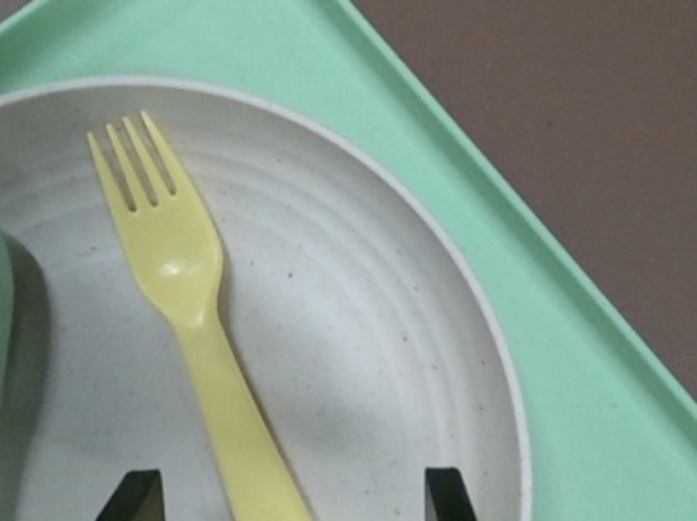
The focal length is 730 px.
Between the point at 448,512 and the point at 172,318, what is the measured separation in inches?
3.70

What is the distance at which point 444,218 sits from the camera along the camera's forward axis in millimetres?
214

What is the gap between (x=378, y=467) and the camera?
200 millimetres

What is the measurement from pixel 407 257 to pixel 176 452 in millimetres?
82

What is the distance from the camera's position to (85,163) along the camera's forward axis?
199 millimetres

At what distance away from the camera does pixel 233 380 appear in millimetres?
196

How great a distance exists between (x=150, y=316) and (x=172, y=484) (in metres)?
0.05

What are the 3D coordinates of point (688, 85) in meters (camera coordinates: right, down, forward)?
(0.106, -0.055, 0.227)

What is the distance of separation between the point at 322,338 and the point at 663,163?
0.12 metres

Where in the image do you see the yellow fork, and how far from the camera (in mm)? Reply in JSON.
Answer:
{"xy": [197, 355], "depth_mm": 197}

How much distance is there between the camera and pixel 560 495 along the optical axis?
0.671 ft

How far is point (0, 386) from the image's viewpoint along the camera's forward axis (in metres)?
0.19

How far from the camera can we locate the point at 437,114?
20.7 centimetres

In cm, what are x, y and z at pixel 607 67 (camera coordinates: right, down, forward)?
(8.1, -6.1, 22.7)

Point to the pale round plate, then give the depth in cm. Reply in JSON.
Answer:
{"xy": [357, 335], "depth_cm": 20.4}

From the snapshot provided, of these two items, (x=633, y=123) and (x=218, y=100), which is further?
(x=633, y=123)

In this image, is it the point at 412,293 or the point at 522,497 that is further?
the point at 412,293

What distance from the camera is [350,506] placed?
19.8 cm

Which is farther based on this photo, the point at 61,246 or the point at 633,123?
the point at 633,123

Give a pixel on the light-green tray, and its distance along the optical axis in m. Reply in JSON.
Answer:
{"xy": [620, 412], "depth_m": 0.209}
